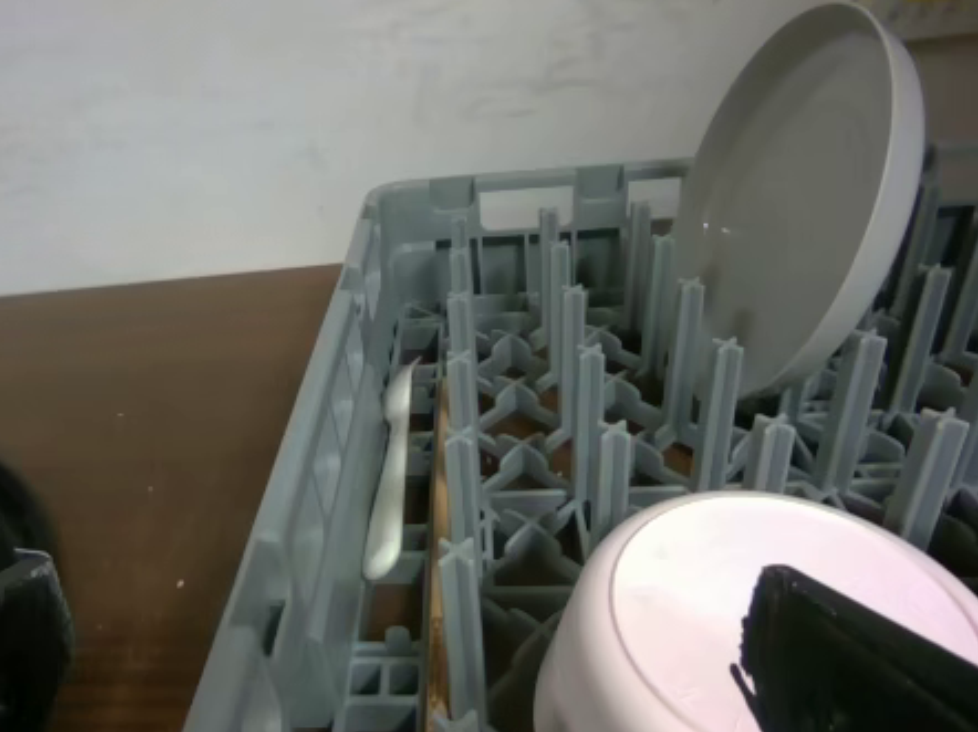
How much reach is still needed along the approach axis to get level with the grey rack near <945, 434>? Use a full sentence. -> In the gripper's forward direction, the gap from the tips to the grey rack near <945, 434> measures 127 millimetres.
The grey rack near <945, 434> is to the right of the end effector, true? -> Yes.
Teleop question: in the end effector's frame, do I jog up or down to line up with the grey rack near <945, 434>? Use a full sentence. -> In the gripper frame, pointing straight at the grey rack near <945, 434> requires the gripper to move down.
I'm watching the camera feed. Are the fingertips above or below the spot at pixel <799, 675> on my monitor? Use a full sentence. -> In the shot, the fingertips are above the spot at pixel <799, 675>.
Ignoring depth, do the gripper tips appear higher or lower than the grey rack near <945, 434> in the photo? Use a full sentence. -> The gripper tips are lower in the photo.
